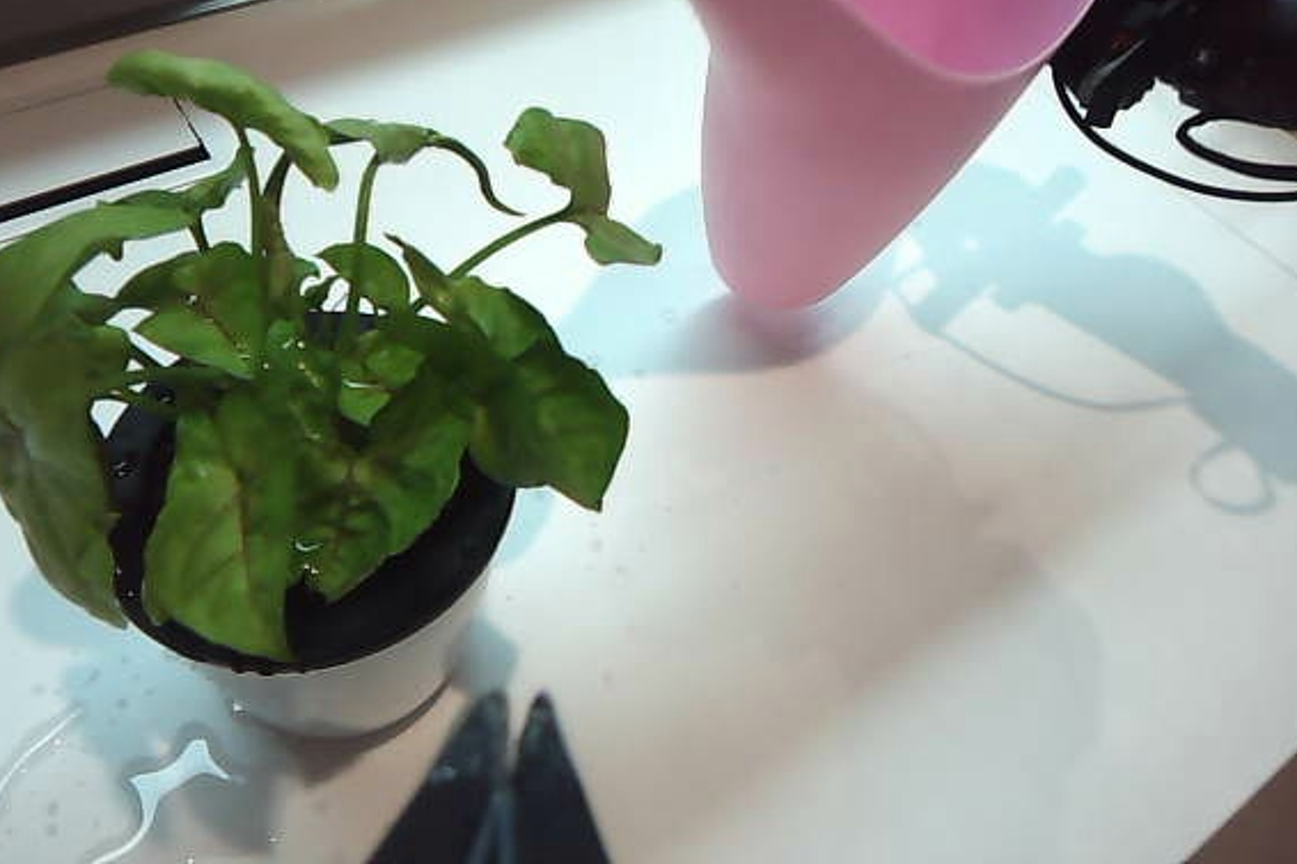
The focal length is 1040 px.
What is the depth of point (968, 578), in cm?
48.0
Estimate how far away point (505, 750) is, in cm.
41.1
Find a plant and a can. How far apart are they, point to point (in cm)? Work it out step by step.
Plant: pixel (303, 429), depth ≈ 25.7 cm
Can: pixel (874, 63), depth ≈ 37.0 cm
Gap in the image plane ≈ 20.6 cm
Depth gap = 37.0 - 25.7 = 11.3 cm
Straight-line distance = √(gap in the image plane² + depth gap²) = √(20.6² + 11.3²) = 23.5 cm
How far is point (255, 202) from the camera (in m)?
0.281
